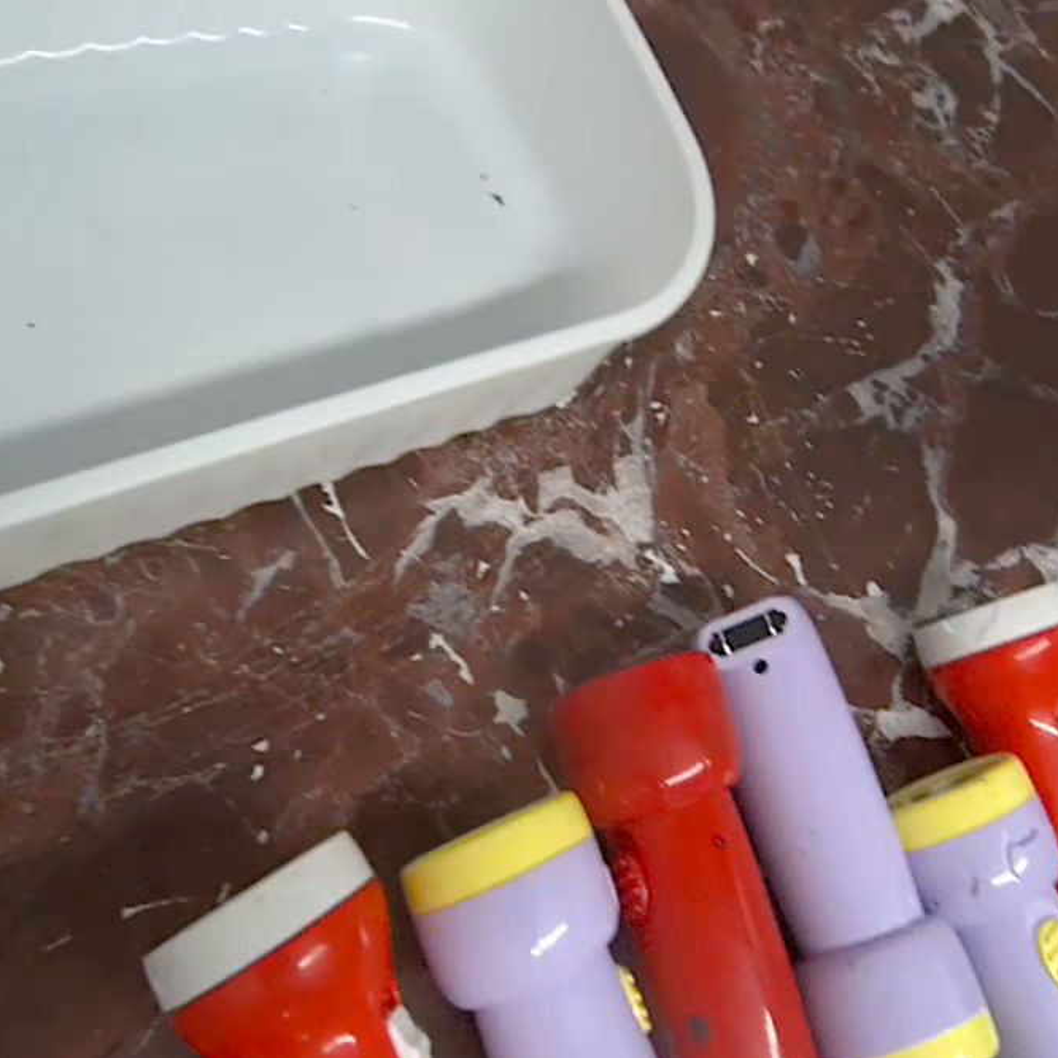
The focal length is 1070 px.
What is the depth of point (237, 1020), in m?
0.206
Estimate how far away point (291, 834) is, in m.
0.261
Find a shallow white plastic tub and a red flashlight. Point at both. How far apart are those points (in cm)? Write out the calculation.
Shallow white plastic tub: pixel (110, 158), depth ~ 30.1 cm
Red flashlight: pixel (639, 728), depth ~ 25.8 cm
Gap in the image plane ~ 20.6 cm
Depth gap = 30.1 - 25.8 = 4.3 cm
Distance = sqrt(gap in the image plane**2 + depth gap**2) = sqrt(20.6**2 + 4.3**2) = 21.0 cm
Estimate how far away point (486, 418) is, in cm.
30.4
